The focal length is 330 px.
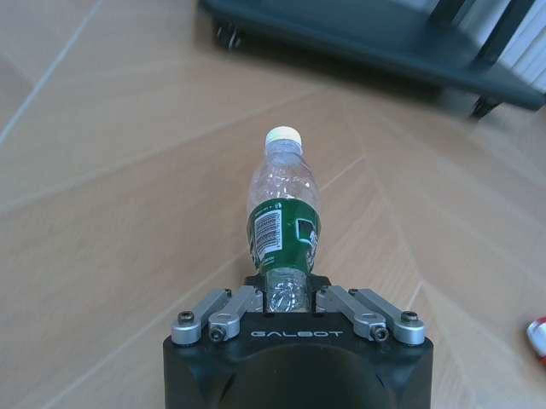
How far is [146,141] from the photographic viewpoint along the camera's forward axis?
0.340 metres

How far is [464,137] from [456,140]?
0.036m

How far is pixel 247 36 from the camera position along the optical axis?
23.80 inches

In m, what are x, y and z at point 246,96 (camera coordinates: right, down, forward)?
(-0.030, -0.154, 0.464)

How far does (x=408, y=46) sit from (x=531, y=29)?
19.55 inches

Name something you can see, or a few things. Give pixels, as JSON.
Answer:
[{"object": "bottle", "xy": [281, 220]}]

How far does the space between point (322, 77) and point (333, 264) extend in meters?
0.402

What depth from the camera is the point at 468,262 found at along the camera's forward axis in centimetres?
37.7

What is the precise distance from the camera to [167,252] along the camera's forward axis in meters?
0.262

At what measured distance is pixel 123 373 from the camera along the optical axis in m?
0.198

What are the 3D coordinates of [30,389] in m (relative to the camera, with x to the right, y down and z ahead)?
(-0.129, 0.099, 0.179)

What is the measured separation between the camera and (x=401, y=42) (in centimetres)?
60.3

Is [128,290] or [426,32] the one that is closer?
[128,290]

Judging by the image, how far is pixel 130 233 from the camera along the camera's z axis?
263mm

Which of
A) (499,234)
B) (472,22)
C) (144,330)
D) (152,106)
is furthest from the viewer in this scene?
(472,22)

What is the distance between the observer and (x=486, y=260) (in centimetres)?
39.1

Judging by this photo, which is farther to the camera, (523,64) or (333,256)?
(523,64)

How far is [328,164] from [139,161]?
22.3 cm
